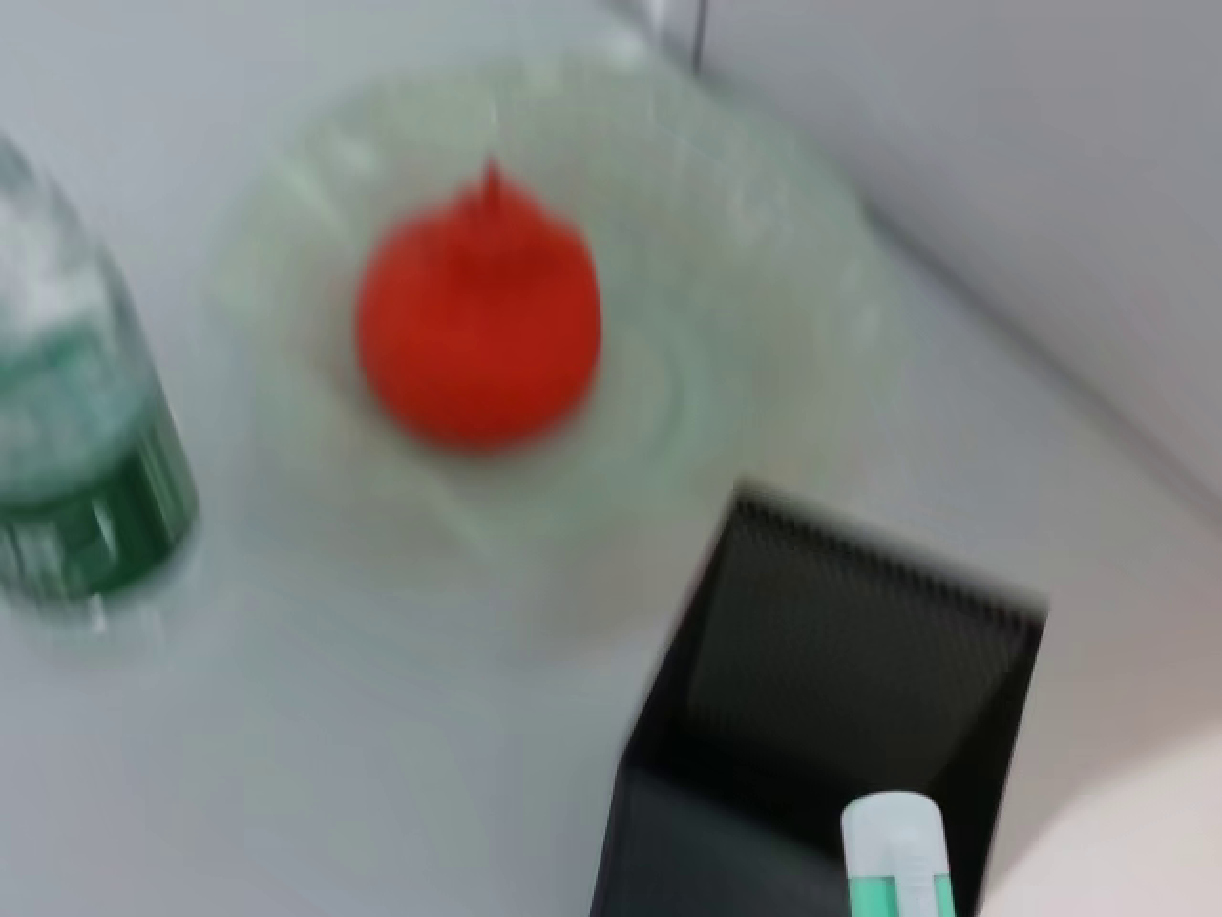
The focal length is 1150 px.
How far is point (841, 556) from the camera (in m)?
0.27
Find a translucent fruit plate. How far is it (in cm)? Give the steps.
Pixel: (749, 352)
Edges: (250, 355), (869, 240)
Apparent span = sqrt((869 - 250)**2 + (355 - 240)**2) = 630 px
Physical span ~ 25.7 cm
Distance from the camera = focal length * physical span / apparent span = 1150 * 25.7 / 630 = 46.9 cm
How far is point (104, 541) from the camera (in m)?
0.30
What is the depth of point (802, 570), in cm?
27.2
